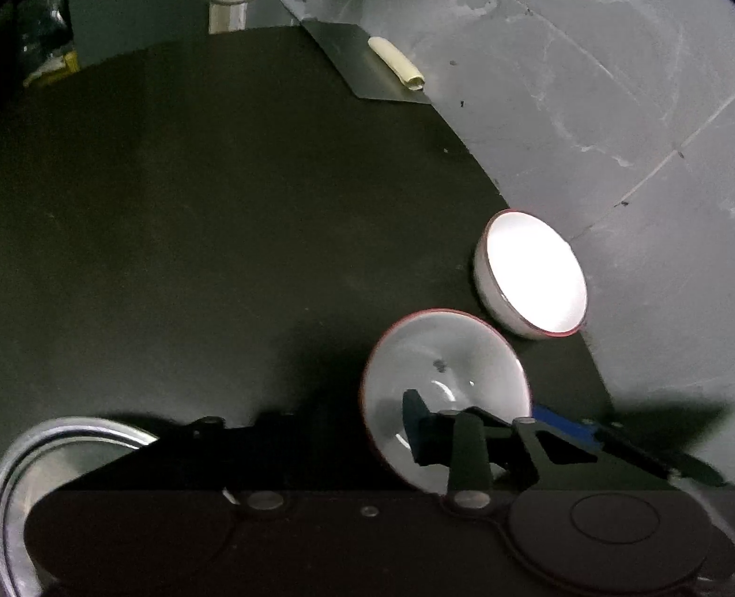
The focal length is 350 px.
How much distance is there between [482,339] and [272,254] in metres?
0.12

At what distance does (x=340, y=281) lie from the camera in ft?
0.65

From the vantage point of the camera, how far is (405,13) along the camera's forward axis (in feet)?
0.90

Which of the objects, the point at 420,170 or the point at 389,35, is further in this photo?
the point at 389,35

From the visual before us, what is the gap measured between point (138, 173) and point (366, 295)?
0.18m

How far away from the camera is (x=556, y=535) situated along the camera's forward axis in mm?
43

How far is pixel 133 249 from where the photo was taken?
6.79 inches

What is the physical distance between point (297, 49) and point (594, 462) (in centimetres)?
39.5

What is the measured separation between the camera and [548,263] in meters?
0.20

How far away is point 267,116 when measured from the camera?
0.785 feet

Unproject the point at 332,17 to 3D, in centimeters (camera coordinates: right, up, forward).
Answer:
(-4.8, 39.0, 37.0)

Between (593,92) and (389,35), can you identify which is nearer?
(593,92)

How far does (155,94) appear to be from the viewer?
0.741 ft

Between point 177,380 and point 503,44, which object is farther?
point 503,44

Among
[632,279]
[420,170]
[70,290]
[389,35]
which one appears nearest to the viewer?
[70,290]

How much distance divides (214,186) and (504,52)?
235 millimetres

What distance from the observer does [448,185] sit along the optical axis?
254 millimetres

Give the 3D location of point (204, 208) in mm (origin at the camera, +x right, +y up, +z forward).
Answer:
(-99, 56, 195)

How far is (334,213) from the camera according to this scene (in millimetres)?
216

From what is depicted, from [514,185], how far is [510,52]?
11.1 centimetres

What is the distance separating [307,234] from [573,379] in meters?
0.20

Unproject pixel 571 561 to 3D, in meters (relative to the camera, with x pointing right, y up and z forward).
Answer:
(0.032, -0.040, 0.036)

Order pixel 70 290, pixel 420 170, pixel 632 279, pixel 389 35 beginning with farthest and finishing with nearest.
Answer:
1. pixel 389 35
2. pixel 420 170
3. pixel 632 279
4. pixel 70 290
